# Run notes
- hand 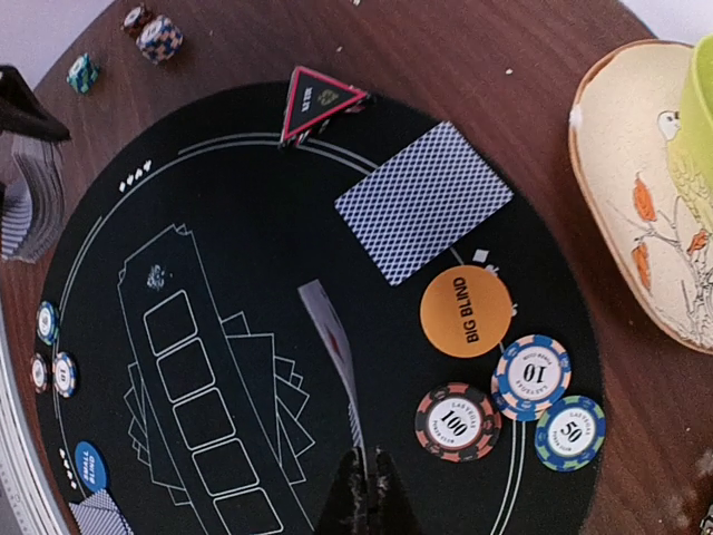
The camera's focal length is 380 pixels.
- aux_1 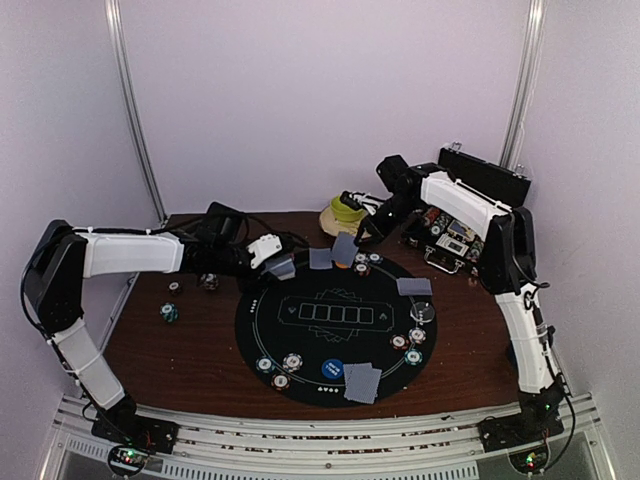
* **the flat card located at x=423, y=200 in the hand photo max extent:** 3.4 inches
